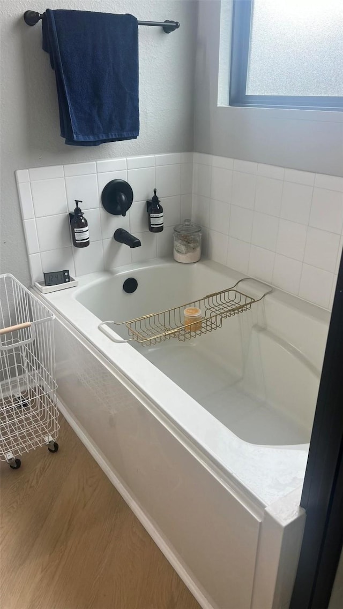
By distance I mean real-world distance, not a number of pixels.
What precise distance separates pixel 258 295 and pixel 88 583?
120 cm

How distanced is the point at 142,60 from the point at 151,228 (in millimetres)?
720

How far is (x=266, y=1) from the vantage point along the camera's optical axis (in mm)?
1722

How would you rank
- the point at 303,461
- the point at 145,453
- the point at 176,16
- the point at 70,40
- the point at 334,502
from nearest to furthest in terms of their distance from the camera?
the point at 334,502 < the point at 303,461 < the point at 145,453 < the point at 70,40 < the point at 176,16

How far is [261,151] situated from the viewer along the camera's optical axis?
5.80 feet

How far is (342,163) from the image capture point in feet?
4.86

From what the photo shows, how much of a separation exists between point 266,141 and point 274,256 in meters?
0.46

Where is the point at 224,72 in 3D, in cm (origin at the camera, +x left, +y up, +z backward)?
(-23, 102, -191)

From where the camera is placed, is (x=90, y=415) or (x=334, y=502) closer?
(x=334, y=502)

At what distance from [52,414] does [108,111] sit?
51.9 inches

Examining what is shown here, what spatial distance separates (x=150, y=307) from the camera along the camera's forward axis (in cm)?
220

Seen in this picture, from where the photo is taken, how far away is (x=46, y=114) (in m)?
1.71

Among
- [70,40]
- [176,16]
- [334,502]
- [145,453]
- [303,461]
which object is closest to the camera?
[334,502]

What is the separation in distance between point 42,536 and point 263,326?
1135 mm

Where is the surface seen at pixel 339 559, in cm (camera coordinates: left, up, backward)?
(-36, -54, -92)

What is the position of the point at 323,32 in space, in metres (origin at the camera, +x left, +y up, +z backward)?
(-0.53, 0.95, -1.52)

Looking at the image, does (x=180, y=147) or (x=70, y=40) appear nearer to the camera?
(x=70, y=40)

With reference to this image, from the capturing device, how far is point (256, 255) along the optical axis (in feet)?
6.31

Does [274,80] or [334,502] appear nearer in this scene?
[334,502]

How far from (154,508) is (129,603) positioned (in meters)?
0.26

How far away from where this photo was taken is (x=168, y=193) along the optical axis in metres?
2.16

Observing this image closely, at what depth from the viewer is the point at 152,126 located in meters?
2.00

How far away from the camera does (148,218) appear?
2.13 meters
